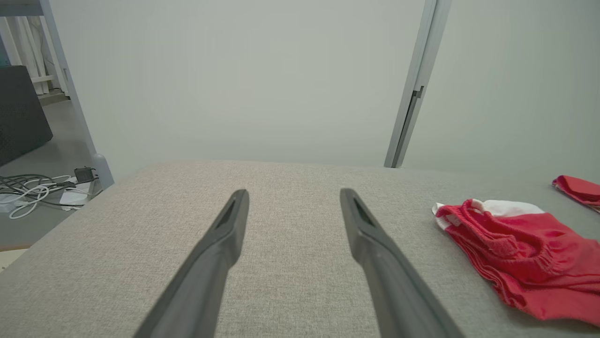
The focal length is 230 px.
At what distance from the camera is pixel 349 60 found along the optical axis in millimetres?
628

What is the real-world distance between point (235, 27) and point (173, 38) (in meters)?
0.169

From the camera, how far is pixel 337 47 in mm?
611

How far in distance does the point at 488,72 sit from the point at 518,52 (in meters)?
0.094

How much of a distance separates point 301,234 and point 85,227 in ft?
0.891

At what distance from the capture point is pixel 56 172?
120.6 cm

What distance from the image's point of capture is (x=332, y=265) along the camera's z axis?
0.234 m

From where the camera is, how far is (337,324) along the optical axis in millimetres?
186

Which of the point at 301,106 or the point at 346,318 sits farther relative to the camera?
the point at 301,106

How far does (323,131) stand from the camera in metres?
0.719

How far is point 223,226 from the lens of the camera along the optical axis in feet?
0.265

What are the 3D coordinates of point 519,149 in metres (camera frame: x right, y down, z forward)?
(0.761, -0.102, 0.765)

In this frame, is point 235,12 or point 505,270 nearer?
point 505,270

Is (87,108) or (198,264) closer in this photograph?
(198,264)

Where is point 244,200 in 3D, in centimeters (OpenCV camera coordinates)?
(-2.4, 0.9, 9.7)

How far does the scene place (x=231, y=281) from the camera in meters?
0.212

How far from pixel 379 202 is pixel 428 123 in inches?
20.64

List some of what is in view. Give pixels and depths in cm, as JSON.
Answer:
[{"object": "garment", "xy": [516, 254], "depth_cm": 20.5}]
